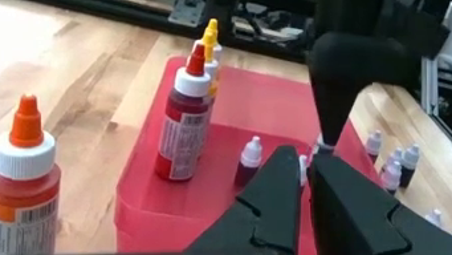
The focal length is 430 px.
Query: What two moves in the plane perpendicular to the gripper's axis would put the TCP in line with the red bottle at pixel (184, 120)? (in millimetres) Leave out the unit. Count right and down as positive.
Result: -81, 88
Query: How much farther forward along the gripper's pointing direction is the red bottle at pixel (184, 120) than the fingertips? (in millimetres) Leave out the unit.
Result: 229
